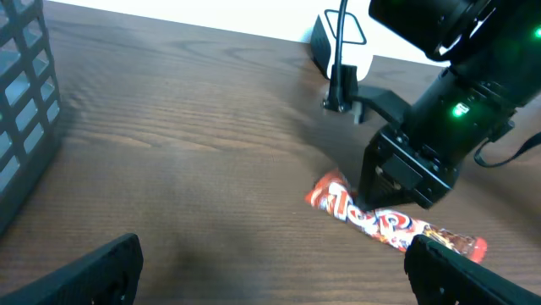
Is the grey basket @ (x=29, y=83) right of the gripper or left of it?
left

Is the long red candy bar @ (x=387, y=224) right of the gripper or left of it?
right

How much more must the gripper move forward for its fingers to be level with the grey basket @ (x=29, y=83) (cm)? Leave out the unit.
12.4

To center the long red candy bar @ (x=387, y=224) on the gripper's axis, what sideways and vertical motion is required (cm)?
11.3 right, 10.9 down

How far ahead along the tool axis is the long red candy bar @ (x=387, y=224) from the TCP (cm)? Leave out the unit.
14.0

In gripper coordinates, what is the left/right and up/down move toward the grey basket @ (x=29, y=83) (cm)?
17.2 left, 3.2 up

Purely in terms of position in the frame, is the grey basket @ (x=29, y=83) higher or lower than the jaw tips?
higher

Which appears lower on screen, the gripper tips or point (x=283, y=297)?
point (x=283, y=297)

